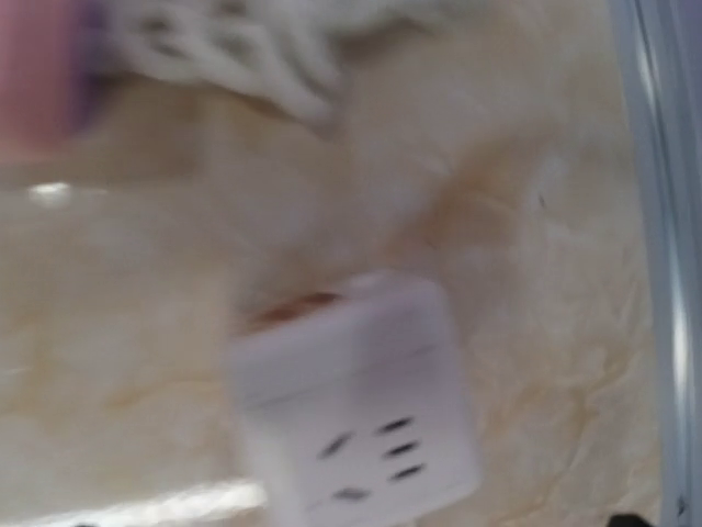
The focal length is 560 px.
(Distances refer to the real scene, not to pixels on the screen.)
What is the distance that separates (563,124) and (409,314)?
114 millimetres

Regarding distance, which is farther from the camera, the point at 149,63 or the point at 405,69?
the point at 405,69

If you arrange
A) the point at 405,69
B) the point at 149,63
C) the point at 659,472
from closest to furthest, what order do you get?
the point at 149,63 → the point at 405,69 → the point at 659,472

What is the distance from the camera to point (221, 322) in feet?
0.583

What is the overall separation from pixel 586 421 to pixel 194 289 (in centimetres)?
15.7

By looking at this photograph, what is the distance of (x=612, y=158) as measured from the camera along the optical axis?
20.1 centimetres

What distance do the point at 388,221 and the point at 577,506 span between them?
0.470ft

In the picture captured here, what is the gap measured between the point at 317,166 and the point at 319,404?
85 millimetres

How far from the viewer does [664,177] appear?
20.7 centimetres

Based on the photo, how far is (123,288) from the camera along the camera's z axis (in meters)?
0.171

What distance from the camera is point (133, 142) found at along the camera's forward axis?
16.7 centimetres

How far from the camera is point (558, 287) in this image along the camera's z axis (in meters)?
0.201

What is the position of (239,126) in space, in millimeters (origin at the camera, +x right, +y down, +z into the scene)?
(-34, -44, 174)

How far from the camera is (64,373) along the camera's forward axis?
0.554 ft

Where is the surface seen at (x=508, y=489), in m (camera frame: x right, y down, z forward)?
(0.063, 0.087, 0.204)

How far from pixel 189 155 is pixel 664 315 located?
0.635 feet

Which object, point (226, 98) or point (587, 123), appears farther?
point (587, 123)

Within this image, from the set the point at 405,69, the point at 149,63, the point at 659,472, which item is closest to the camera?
the point at 149,63

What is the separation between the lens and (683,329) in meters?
0.214

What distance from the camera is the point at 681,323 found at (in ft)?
0.702

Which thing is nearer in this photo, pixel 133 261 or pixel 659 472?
pixel 133 261

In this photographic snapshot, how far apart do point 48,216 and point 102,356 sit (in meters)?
0.048

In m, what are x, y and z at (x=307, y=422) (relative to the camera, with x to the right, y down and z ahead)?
(-0.009, 0.036, 0.123)
